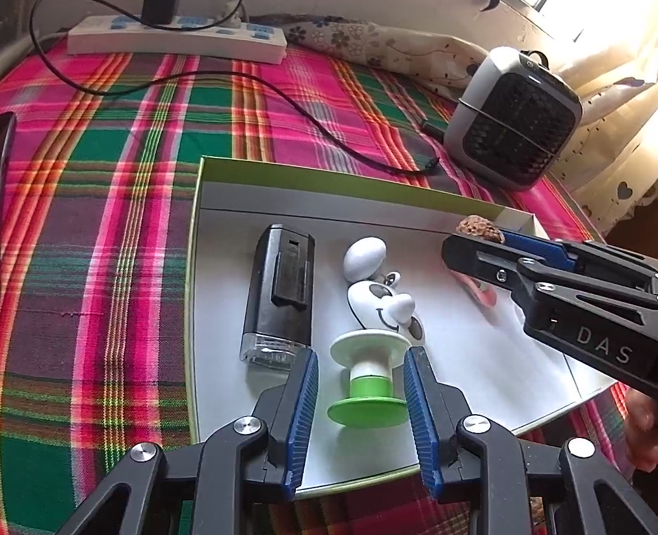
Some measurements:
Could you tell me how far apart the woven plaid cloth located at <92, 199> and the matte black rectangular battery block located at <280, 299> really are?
Best guess: 5.0 in.

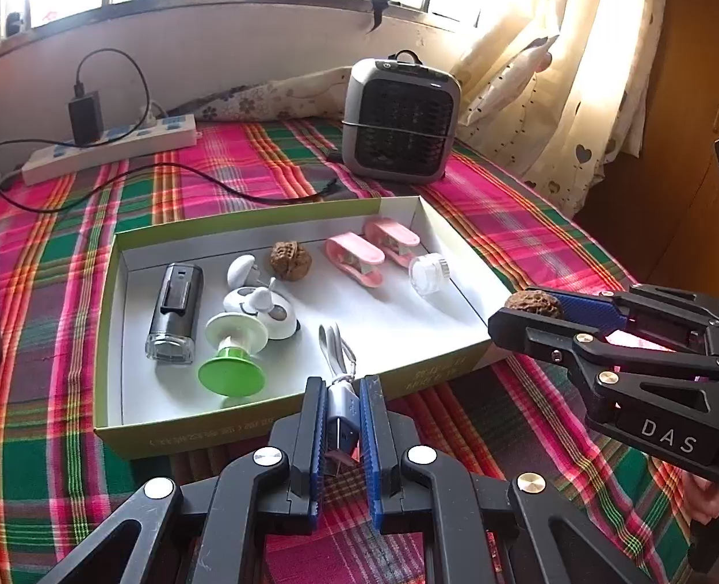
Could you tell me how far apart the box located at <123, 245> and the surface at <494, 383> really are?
Best guess: 10.4 in.

